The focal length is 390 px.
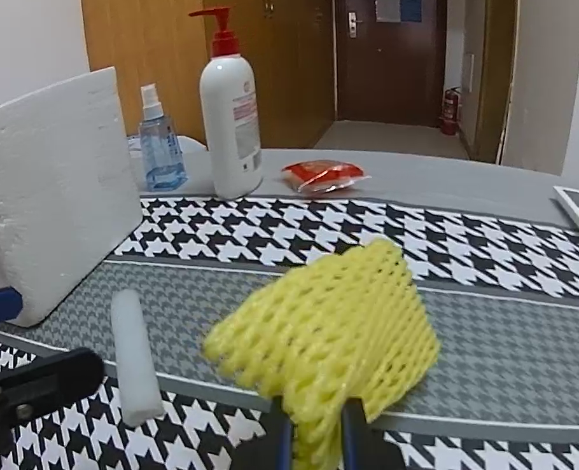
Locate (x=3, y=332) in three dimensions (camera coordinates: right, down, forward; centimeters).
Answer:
(-23.3, 6.5, 24.6)

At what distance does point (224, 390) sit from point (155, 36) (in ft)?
5.000

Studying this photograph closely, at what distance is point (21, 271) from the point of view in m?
0.230

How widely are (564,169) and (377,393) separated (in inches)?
51.16

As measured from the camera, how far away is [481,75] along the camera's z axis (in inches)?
92.38

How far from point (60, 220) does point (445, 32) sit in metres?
3.732

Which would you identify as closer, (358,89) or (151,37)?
(151,37)

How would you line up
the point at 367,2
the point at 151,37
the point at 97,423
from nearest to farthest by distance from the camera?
the point at 97,423 < the point at 151,37 < the point at 367,2

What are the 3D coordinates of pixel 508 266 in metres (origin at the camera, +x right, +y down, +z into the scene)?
(0.167, 0.018, 0.265)

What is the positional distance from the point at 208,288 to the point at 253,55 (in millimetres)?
1736

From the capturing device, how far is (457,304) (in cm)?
23.3

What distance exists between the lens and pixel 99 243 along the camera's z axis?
0.314 metres

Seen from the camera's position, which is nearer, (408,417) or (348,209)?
(408,417)

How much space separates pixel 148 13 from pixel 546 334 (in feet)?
5.285

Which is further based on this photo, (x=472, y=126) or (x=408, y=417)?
(x=472, y=126)

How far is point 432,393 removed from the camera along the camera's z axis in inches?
6.85

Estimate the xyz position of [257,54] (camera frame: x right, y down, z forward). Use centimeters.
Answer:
(-16.7, -90.4, 178.8)

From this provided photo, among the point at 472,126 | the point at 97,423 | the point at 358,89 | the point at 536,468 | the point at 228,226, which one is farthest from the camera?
the point at 358,89

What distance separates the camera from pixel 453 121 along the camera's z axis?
3255mm

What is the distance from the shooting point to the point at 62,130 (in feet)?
0.842

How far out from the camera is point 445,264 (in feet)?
0.894

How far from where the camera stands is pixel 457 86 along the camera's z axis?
10.728 feet

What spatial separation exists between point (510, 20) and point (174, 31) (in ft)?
6.723
